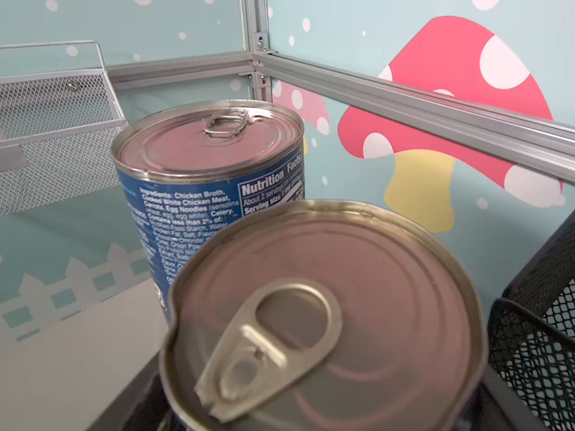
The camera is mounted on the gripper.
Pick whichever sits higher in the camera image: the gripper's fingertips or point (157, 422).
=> the gripper's fingertips
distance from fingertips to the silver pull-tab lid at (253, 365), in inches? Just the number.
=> 1.4
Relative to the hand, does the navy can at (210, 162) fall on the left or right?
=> left
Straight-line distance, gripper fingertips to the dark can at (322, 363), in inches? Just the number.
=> 1.3
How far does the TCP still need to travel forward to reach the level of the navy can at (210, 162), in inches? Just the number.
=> 2.2
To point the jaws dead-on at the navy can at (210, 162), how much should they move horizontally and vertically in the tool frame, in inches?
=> 1.6 left, 1.3 up
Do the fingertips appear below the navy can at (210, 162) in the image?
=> yes
